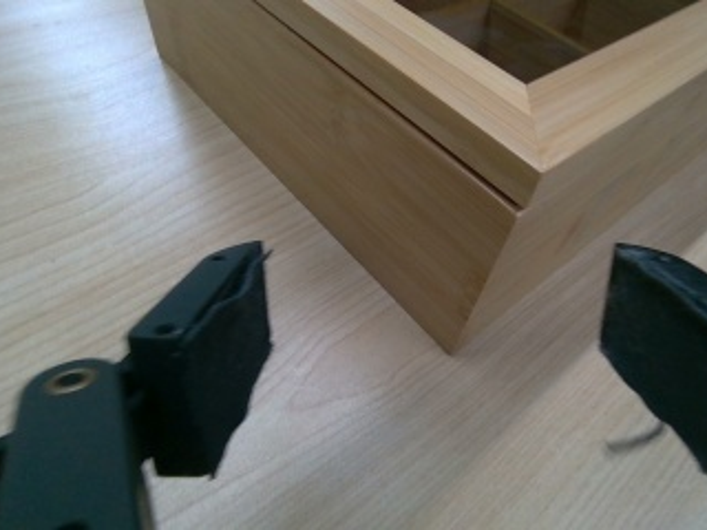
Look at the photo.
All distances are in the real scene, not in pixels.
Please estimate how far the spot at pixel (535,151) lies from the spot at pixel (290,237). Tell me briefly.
Estimated: 11.6 centimeters.
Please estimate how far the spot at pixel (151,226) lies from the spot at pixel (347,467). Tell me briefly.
Estimated: 12.3 centimeters.
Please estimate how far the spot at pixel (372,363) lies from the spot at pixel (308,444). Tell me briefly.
Estimated: 3.5 centimeters.
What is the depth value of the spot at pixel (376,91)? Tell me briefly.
About 13.7 centimeters.
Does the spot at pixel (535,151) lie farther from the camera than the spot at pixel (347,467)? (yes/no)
No
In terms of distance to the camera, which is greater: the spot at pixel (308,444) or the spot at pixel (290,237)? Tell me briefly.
I think the spot at pixel (290,237).
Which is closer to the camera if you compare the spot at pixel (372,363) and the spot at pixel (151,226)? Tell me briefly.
The spot at pixel (372,363) is in front.
